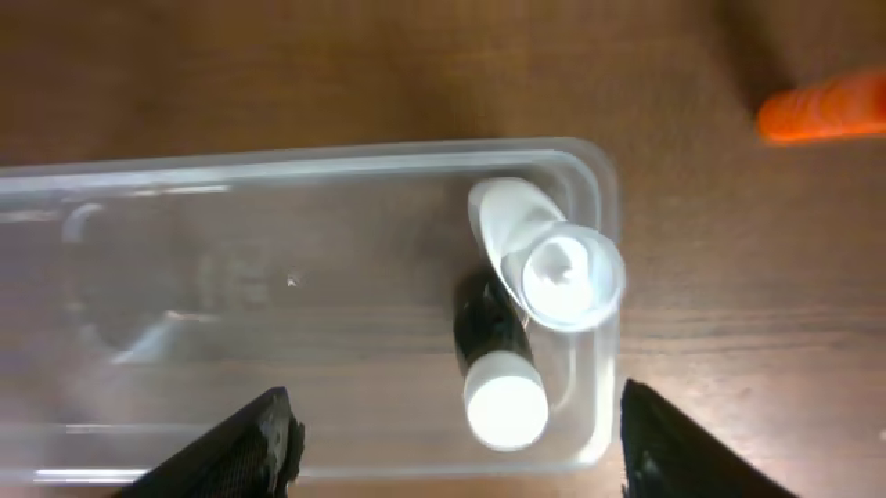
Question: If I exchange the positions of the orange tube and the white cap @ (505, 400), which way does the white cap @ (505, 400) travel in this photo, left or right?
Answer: right

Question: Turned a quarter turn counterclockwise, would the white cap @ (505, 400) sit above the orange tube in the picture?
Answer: no

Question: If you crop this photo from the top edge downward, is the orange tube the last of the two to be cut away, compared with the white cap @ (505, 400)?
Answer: no

